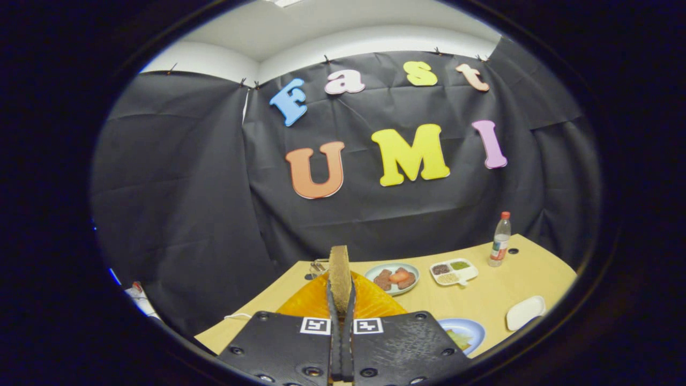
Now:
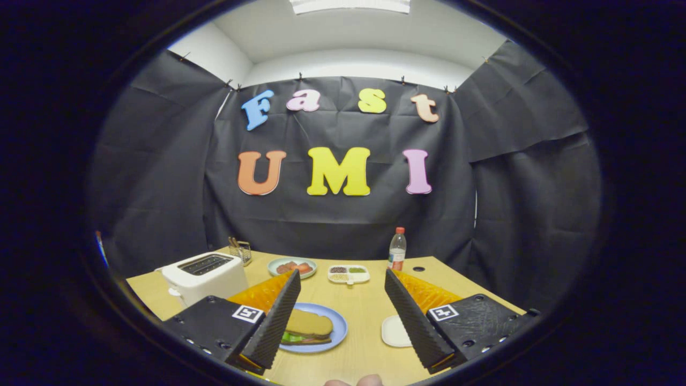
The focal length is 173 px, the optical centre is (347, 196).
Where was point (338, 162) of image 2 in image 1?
[409, 143]
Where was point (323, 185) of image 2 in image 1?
[398, 173]
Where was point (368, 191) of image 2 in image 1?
[448, 172]
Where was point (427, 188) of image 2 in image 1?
[504, 161]
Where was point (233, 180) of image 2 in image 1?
[288, 186]
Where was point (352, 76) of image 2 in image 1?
[386, 51]
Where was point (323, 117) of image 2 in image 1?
[375, 96]
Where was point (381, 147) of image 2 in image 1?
[448, 121]
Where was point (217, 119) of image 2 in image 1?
[245, 123]
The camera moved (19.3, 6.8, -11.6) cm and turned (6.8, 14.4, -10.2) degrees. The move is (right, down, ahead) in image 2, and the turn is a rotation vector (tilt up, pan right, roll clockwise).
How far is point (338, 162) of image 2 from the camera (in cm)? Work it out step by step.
Match in image 1: (409, 143)
Lens distortion: too large to triangulate
Depth by eye ≈ 97.8 cm
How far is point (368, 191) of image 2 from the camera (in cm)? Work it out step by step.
Match in image 1: (448, 172)
Lens distortion: too large to triangulate
Depth by eye ≈ 96.5 cm
